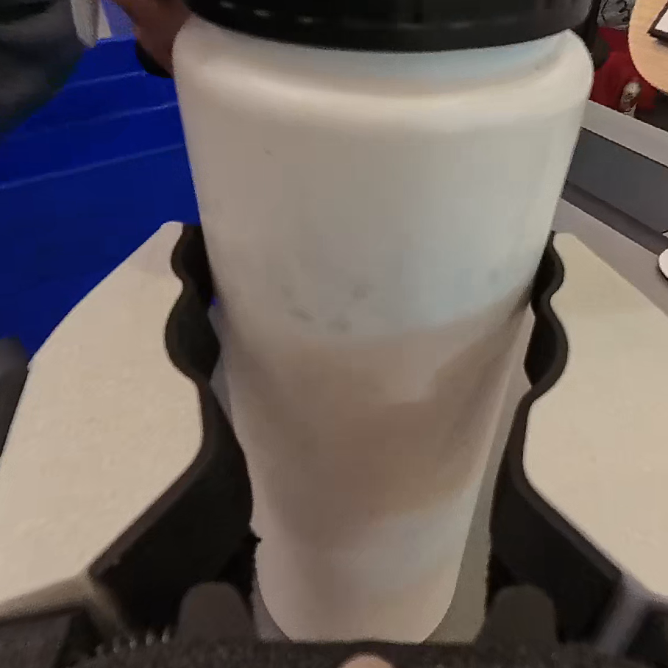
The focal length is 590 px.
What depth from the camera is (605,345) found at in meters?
0.091

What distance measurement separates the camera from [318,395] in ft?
0.359

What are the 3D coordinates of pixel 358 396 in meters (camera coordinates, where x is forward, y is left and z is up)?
(0.108, -0.005, -0.011)

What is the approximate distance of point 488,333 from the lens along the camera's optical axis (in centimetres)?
10.6

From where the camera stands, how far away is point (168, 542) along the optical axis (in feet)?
0.230

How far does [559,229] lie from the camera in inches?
15.70

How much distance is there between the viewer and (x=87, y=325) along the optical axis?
0.099m

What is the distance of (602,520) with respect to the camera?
2.66 inches

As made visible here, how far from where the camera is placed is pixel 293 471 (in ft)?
0.416

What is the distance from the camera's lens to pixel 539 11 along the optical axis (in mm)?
72
